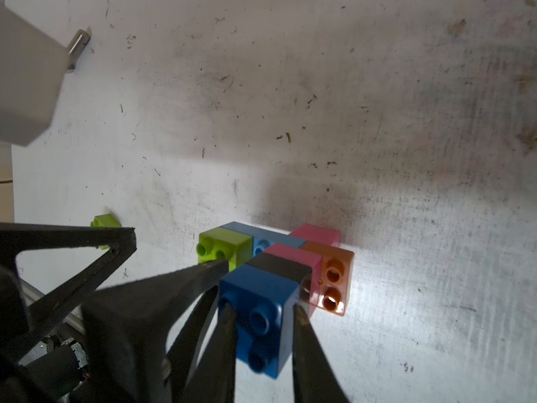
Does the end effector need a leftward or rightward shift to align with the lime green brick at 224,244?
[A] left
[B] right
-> A
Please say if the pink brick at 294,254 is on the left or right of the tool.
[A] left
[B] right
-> B
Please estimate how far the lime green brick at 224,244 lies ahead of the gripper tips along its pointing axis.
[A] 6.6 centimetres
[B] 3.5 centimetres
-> A
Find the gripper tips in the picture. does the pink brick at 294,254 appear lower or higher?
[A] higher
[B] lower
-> A
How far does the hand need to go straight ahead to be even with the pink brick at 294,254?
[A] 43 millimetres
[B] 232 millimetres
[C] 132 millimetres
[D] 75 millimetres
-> A
